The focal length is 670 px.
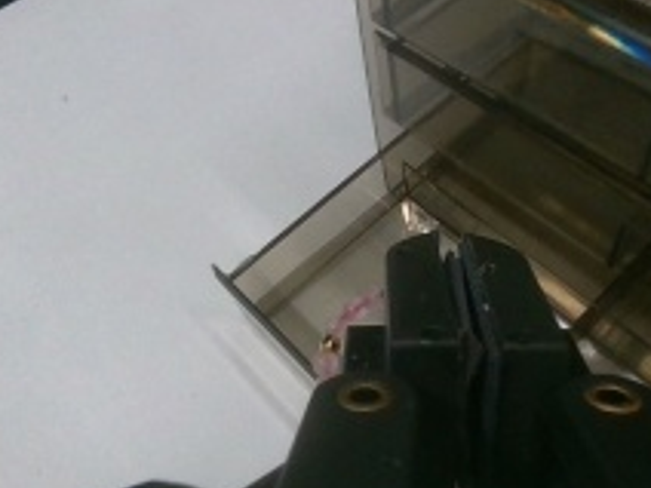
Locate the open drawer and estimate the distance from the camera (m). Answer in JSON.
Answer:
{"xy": [327, 271], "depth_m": 0.212}

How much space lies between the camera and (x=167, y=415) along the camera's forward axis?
0.197 m

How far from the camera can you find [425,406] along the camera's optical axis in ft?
0.254

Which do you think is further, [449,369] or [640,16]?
[640,16]

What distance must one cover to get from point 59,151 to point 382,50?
14.9 centimetres

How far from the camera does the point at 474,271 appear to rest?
0.300 ft

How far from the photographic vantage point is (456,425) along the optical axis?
7.8cm

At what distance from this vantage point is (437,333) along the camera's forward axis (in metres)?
0.079

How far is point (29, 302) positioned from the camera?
0.229m

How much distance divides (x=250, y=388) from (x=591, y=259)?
0.102 m

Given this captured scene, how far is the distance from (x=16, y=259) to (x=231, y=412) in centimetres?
10.2

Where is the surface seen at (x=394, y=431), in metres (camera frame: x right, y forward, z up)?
(0.007, 0.067, -0.019)

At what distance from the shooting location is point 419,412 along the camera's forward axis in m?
0.070

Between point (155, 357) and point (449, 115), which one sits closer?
point (449, 115)

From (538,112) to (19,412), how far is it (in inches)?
6.74

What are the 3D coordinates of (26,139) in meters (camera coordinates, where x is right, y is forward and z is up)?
(-0.117, 0.275, 0.041)

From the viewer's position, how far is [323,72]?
26.8cm

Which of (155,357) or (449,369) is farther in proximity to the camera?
(155,357)
